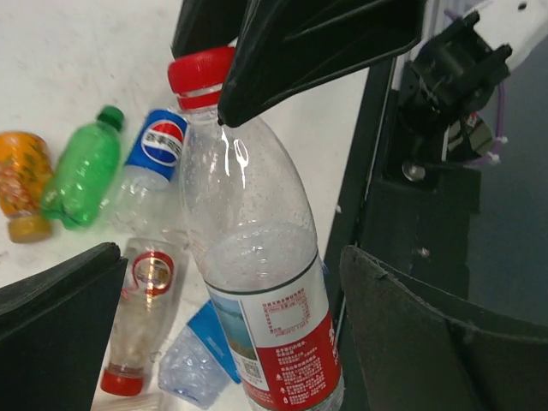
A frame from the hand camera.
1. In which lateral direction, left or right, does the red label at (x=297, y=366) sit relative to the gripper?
Right, as far as I can tell.
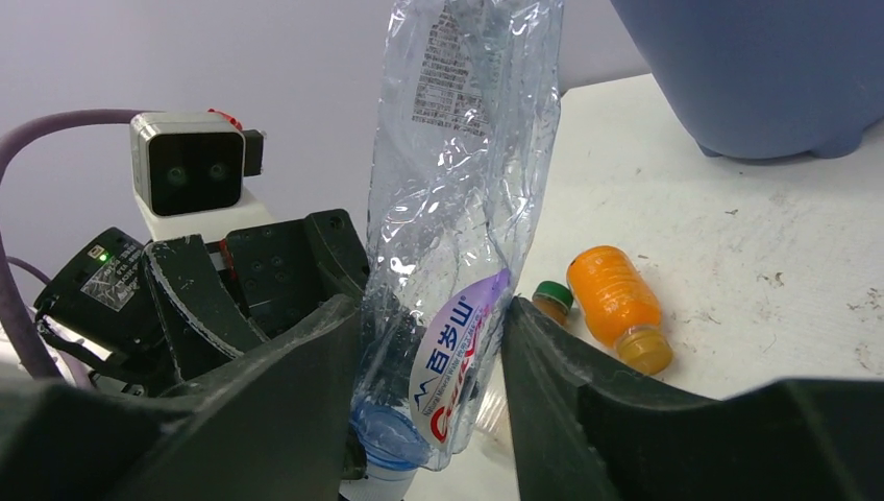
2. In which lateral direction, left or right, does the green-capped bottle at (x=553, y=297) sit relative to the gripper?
Right, as far as I can tell.
